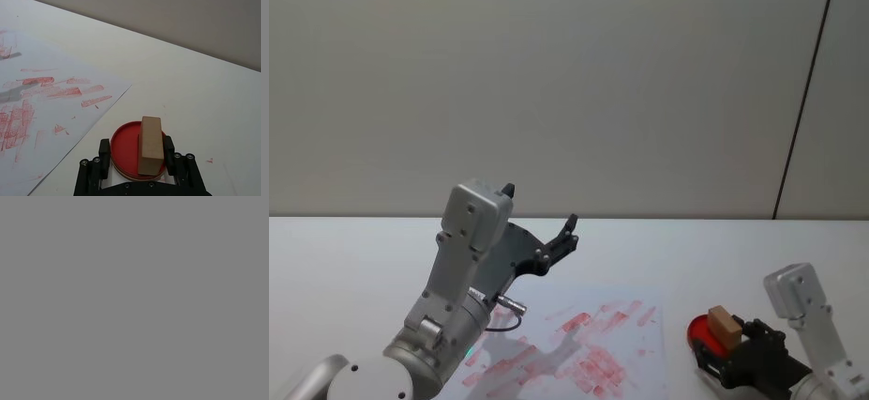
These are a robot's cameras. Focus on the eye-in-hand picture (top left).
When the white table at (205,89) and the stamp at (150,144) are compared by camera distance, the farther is the white table.
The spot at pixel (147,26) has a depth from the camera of 15.1 inches.
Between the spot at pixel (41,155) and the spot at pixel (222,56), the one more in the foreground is the spot at pixel (41,155).
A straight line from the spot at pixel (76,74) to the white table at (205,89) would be 7.9 inches long.
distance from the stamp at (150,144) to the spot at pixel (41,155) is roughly 4.4 inches
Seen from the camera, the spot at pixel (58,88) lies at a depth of 9.9 inches.
